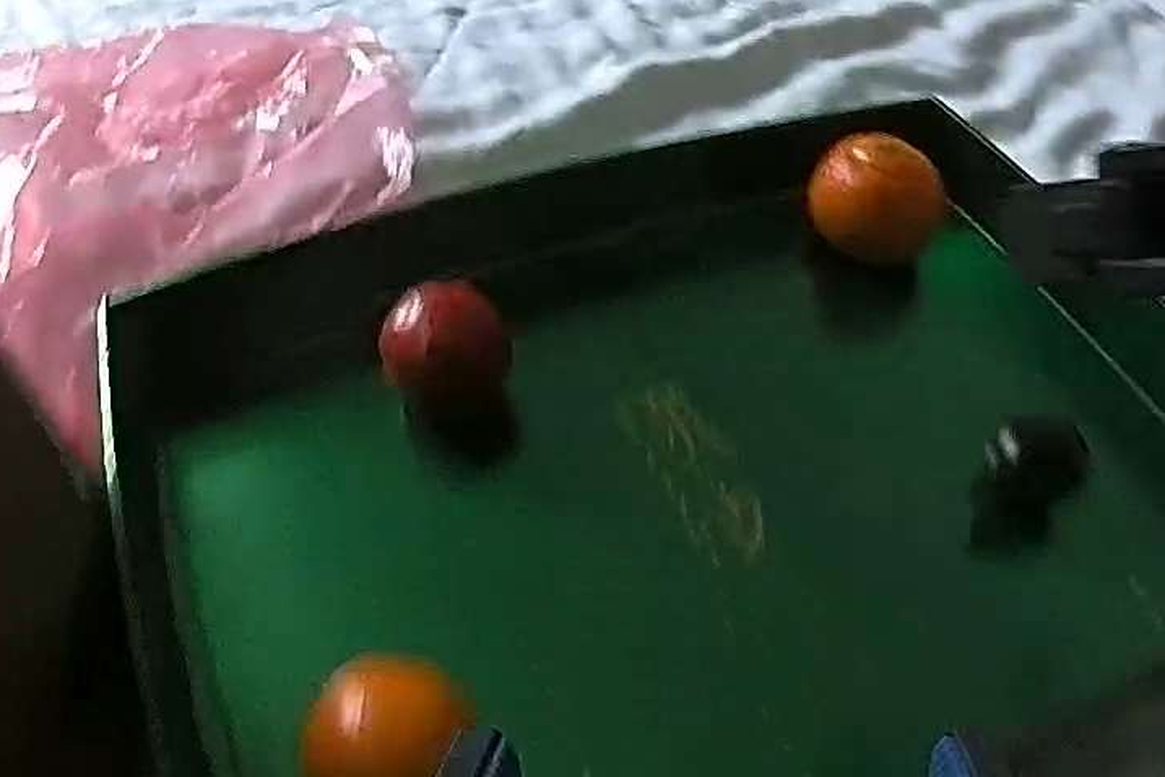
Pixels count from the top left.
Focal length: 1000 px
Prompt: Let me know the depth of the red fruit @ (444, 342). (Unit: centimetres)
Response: Close to 25.3 centimetres.

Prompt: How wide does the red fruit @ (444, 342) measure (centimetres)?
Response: 3.6 centimetres or so.

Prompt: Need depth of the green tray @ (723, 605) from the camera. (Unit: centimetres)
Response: I'd say 24.4 centimetres.

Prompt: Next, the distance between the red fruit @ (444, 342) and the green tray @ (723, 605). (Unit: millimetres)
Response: Roughly 100 millimetres.

